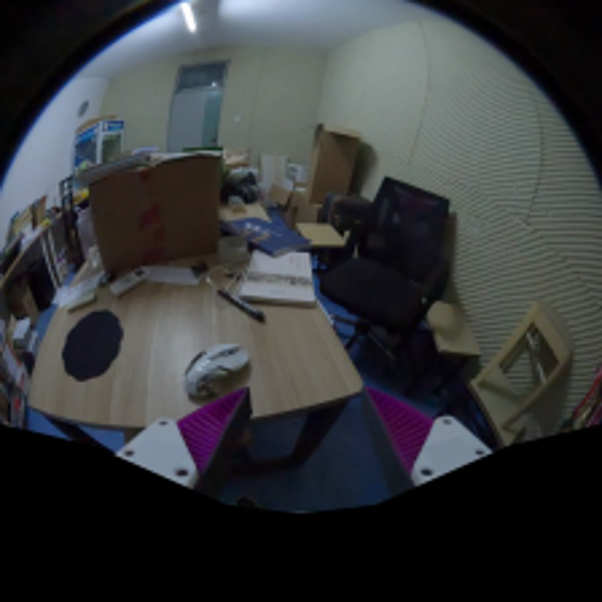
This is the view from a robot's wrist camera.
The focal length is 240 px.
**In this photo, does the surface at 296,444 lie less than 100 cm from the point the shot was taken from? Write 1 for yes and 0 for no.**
1

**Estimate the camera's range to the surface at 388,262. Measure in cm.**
135.6 cm, roughly.

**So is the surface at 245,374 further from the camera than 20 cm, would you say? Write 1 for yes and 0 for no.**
1

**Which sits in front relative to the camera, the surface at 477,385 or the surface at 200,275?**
The surface at 200,275 is closer.

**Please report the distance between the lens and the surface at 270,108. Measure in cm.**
Estimated at 278.7 cm.

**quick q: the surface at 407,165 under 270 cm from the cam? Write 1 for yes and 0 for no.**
1

